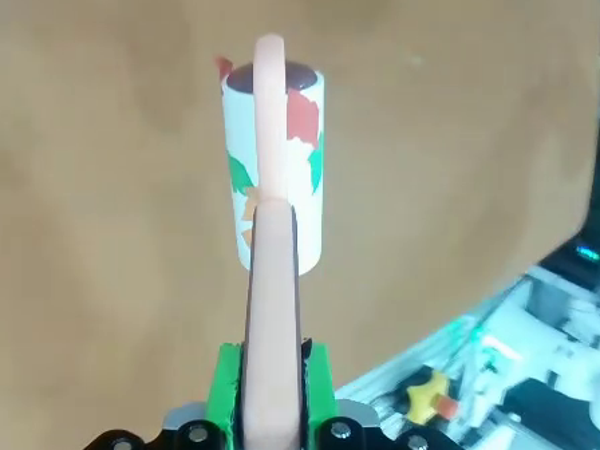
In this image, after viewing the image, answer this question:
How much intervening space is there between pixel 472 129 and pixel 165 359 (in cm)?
44.9

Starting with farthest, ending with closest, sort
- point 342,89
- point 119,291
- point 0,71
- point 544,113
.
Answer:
point 544,113 → point 342,89 → point 119,291 → point 0,71

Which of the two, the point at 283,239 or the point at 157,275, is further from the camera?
the point at 157,275

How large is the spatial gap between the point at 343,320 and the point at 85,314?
291 millimetres

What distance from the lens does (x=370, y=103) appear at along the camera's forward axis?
46.7cm

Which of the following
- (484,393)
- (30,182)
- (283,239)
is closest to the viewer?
(283,239)

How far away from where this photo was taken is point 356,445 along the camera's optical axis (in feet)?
0.318

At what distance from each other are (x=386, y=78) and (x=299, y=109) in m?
0.316

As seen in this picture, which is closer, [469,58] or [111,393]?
[111,393]

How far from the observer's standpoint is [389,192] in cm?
52.1

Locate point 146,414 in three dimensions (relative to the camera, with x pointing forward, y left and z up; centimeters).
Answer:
(41.9, 14.3, -17.9)

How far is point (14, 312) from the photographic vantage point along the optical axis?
31.8cm

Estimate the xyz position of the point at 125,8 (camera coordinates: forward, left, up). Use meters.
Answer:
(0.302, 0.120, 0.153)

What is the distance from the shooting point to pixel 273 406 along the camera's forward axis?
0.370 feet

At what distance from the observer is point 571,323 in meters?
2.218

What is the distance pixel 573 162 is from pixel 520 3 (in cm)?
37.3

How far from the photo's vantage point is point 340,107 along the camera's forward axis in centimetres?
44.5

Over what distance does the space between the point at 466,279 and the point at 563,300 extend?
1943 millimetres

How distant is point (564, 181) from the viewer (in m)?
0.812

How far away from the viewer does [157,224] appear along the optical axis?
0.372m

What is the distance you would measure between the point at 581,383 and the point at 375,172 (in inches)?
26.60

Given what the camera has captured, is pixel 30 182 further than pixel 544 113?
No

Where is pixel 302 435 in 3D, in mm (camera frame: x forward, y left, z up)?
(110, -1, -51)
